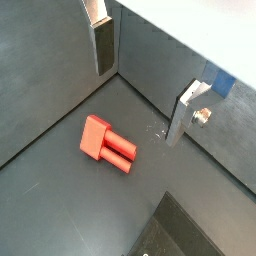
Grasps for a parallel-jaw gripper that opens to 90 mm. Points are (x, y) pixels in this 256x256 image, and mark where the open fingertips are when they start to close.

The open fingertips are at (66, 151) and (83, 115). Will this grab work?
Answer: No

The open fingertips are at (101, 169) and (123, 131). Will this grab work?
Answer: Yes

